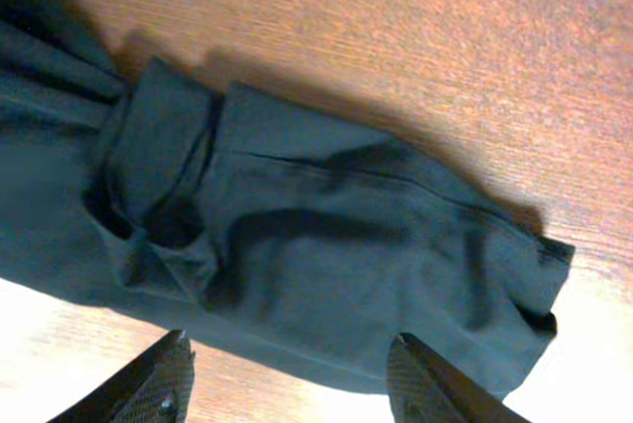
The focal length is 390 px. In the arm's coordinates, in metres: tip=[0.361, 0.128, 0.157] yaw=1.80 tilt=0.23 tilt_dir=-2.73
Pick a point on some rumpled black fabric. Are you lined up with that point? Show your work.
Rumpled black fabric: at (270, 222)
Spot straight below the gripper: (299, 222)
Gap right in the picture ≈ -0.016 m
Gap up in the picture ≈ 0.000 m
Picture right, in the arm's axes = (cos(yaw), sin(yaw)) = (cos(1.80), sin(1.80)) = (-0.227, 0.974)
Picture up, in the arm's axes = (-sin(yaw), cos(yaw)) = (-0.974, -0.227)
Move = gap right * picture right + gap up * picture up = -0.016 * (-0.227, 0.974) + 0.000 * (-0.974, -0.227) = (0.004, -0.016) m
Target = tip + move = (0.361, 0.128) + (0.004, -0.016) = (0.365, 0.112) m
Distance to move = sqrt(0.004^2 + (-0.016)^2) = 0.016 m
Lined up (within 0.02 m)? 0.016 < 0.02, so yes
